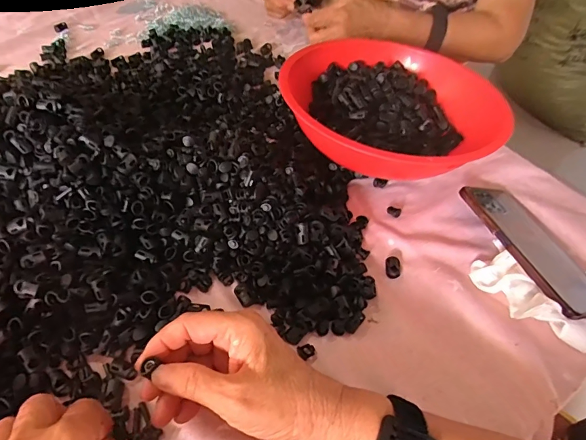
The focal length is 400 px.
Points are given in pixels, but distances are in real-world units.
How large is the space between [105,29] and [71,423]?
25.31 inches

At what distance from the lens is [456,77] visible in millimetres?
506

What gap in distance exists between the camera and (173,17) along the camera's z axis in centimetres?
69.0

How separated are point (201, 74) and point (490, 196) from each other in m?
0.395

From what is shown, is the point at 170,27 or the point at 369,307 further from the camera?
the point at 170,27

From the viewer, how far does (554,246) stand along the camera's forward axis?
43.7cm

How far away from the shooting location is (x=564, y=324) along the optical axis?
0.372m

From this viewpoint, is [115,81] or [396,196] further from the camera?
[115,81]

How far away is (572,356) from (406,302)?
14.6 cm

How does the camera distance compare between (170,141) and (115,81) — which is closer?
(170,141)

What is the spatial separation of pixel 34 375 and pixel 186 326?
0.429 feet

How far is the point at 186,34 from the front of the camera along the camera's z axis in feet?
2.161

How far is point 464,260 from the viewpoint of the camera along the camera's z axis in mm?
426

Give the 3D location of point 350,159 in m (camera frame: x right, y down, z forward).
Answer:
(0.062, -0.065, 0.441)

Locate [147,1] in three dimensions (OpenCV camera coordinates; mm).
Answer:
(-276, -414, 746)

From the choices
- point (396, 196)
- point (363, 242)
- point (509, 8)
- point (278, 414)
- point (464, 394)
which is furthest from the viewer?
point (509, 8)

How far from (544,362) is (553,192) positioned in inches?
9.37

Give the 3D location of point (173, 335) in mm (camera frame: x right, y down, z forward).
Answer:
(-81, 78, 267)

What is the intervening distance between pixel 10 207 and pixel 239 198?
206mm

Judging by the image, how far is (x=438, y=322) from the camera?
373 millimetres

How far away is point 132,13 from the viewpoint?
705 mm

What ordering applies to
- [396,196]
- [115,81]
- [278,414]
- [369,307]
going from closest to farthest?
[278,414]
[369,307]
[396,196]
[115,81]

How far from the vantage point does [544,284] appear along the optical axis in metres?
0.383
